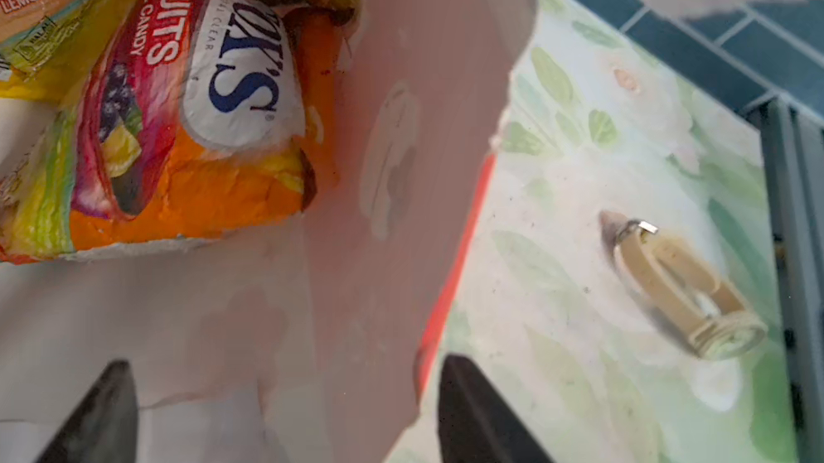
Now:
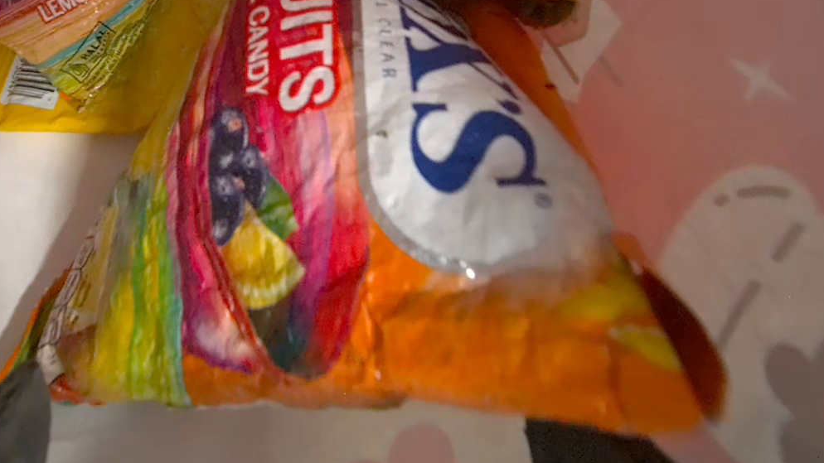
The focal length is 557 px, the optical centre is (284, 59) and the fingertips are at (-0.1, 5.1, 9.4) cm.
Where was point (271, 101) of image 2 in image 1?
[142, 59]
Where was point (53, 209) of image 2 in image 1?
out of view
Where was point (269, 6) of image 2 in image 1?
[153, 4]
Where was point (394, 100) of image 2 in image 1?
[207, 62]
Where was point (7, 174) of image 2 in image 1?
out of view
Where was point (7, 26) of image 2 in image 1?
out of view
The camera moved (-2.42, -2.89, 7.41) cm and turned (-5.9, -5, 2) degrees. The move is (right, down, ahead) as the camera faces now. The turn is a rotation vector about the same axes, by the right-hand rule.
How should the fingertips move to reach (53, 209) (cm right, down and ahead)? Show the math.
Same point in image 1: out of view, so can't triangulate
Depth by eye ≈ 16.7 cm
Right of the camera ≈ -6.9 cm
Down from the camera ≈ 4.1 cm
From the fingertips = (right, down, depth) - fingertips = (-6.9, 4.1, 16.7) - (-0.1, 5.1, 9.4) = (-6.8, -1.0, 7.3) cm
Between the fingers? no
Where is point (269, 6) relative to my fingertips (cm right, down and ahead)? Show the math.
Same point in image 1: (153, 4)
Lens distortion: small, but non-square pixels can throw off triangulation
Depth by eye ≈ 10.1 cm
Right of the camera = (x - centre x) · depth / focal length = (269 - 284) · 10.1 / 557 = -0.3 cm
Down from the camera = (y - centre y) · depth / focal length = (6 - 59) · 10.1 / 557 = -1.0 cm
From the fingertips = (right, down, depth) - fingertips = (-0.3, -1.0, 10.1) - (-0.1, 5.1, 9.4) = (-0.2, -6.1, 0.7) cm
Between the fingers? no
